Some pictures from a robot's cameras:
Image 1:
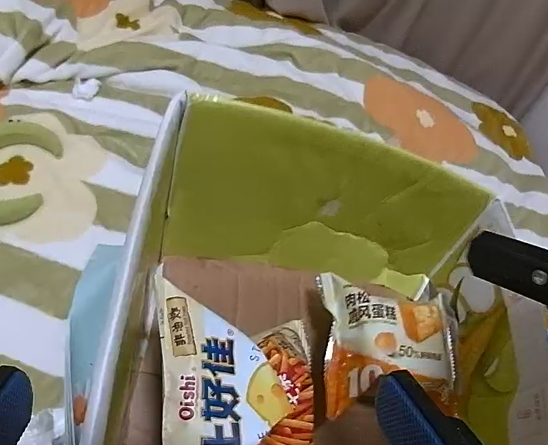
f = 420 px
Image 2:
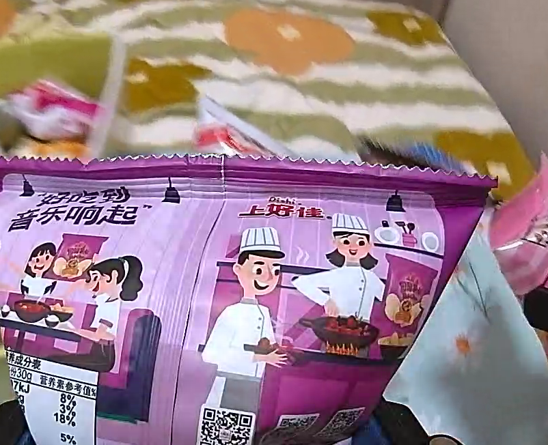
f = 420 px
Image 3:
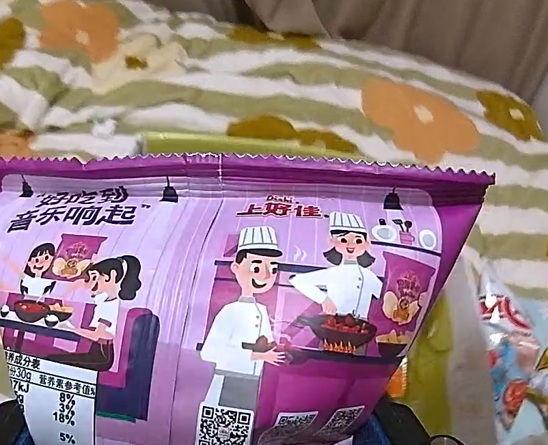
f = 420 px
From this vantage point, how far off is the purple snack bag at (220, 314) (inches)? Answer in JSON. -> {"answer_in": 2.7}
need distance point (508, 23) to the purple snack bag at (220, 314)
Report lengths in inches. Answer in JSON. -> {"answer_in": 59.0}
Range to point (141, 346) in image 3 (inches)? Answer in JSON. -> {"answer_in": 2.5}
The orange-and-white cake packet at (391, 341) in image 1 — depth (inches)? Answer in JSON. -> {"answer_in": 10.0}
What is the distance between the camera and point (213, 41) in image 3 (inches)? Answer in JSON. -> {"answer_in": 40.0}
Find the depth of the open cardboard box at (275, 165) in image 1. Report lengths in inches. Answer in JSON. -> {"answer_in": 10.4}
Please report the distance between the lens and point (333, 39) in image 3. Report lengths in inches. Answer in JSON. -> {"answer_in": 45.0}
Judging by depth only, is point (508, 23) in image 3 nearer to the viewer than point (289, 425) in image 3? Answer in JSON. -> {"answer": false}
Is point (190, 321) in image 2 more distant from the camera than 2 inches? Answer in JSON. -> {"answer": true}
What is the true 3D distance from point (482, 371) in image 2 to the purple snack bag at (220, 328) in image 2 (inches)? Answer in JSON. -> {"answer_in": 11.2}
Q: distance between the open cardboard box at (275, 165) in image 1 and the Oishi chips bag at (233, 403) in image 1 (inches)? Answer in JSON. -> {"answer_in": 5.8}
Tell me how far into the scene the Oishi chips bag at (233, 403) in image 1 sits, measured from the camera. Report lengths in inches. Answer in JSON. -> {"answer_in": 7.2}
